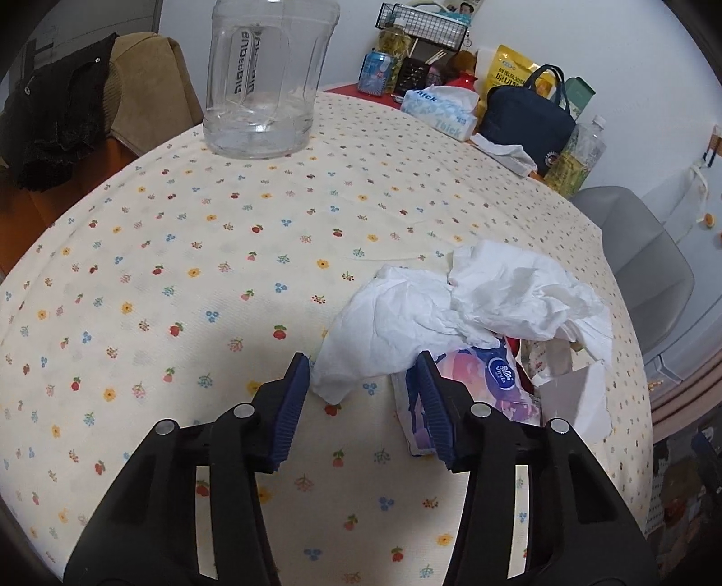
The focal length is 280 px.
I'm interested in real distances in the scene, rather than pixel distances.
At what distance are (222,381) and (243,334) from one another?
0.089ft

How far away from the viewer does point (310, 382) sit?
12.2cm

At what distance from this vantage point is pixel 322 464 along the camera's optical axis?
102 mm

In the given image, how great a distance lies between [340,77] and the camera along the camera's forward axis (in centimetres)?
77.7

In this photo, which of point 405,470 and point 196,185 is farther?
point 196,185

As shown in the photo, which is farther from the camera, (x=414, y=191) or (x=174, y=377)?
(x=414, y=191)

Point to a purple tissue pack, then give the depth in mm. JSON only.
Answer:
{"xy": [479, 383], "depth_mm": 119}

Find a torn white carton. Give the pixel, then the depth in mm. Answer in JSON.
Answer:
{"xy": [578, 401], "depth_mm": 97}

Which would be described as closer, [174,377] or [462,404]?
[462,404]

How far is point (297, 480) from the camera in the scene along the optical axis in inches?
3.73

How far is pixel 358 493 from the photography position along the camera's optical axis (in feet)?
0.318

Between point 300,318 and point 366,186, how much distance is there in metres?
0.152

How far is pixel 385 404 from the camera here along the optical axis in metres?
0.127

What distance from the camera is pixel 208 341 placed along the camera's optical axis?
4.79 inches

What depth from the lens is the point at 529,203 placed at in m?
0.363

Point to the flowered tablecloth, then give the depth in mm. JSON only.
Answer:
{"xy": [203, 252], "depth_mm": 153}

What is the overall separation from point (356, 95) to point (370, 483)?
655 mm

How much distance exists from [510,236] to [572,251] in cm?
15.4

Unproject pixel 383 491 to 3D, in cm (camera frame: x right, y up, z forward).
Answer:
(1.0, -9.1, 10.0)

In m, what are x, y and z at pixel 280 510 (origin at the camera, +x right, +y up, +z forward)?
(-0.033, -0.092, 0.084)
